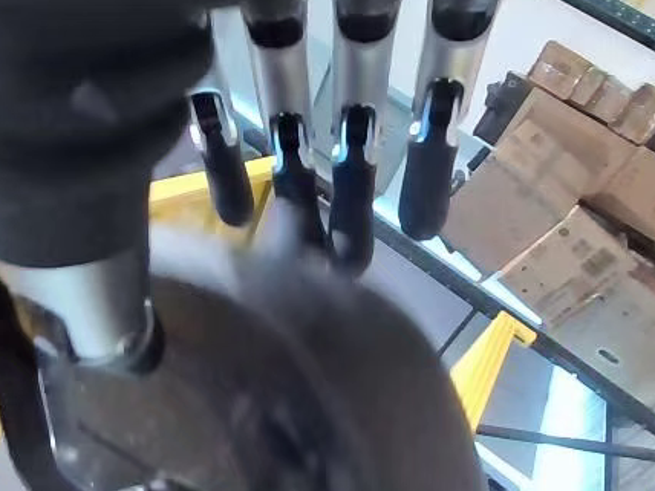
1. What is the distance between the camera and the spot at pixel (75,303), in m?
0.090 meters
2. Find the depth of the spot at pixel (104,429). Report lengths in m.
0.243 meters
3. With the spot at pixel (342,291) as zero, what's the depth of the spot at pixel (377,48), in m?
-0.025 meters
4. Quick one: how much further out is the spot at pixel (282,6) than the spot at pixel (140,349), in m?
0.044 meters
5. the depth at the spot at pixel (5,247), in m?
0.077 meters
